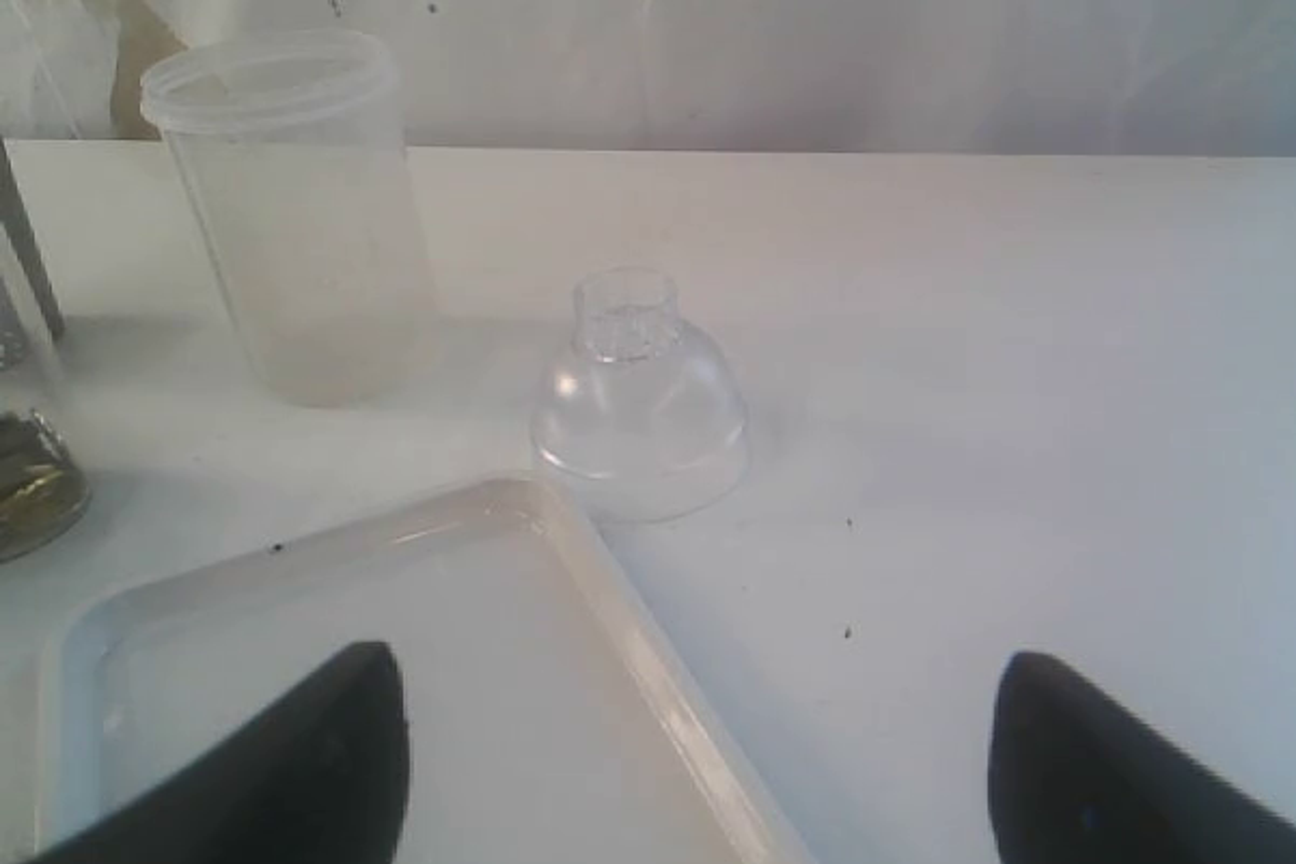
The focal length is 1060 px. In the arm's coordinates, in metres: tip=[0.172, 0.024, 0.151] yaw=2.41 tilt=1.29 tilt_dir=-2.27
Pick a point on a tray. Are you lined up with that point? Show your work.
Tray: pixel (691, 742)
Where the gripper would land, going straight down: below the image
Offset right in the image ≈ -0.012 m
Offset up in the image ≈ 0.126 m
Image right, in the arm's axes = (cos(yaw), sin(yaw)) = (cos(2.41), sin(2.41)) = (-0.744, 0.668)
Image up, in the arm's axes = (-sin(yaw), cos(yaw)) = (-0.668, -0.744)
Move = offset right × image right + offset up × image up = -0.012 × (-0.744, 0.668) + 0.126 × (-0.668, -0.744) = (-0.075, -0.102) m
Goal = tip + move = (0.172, 0.024) + (-0.075, -0.102) = (0.097, -0.078) m
Distance to move = √((-0.075)² + (-0.102)²) = 0.127 m
Lined up (within 0.02 m)? 0.127 ≥ 0.02, so no
